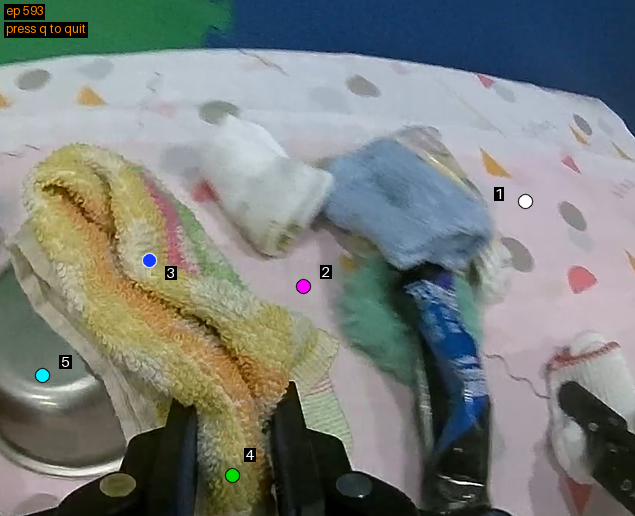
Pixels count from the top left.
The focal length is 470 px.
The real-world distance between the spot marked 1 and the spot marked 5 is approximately thirty-seven centimetres.
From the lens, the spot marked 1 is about thirty-eight centimetres away.
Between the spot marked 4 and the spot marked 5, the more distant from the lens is the spot marked 5.
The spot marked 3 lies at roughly eleven centimetres from the camera.
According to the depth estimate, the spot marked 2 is twenty-seven centimetres from the camera.
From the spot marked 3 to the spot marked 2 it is sixteen centimetres.
